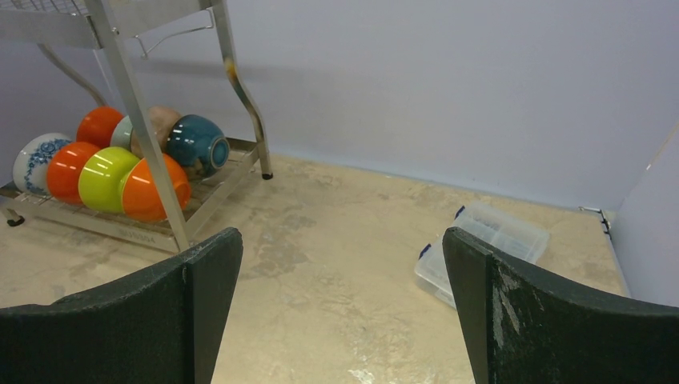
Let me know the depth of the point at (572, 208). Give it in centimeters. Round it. 69
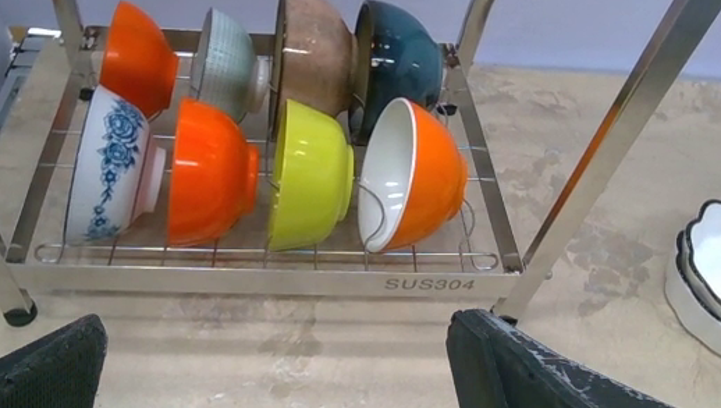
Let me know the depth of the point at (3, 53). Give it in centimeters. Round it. 65
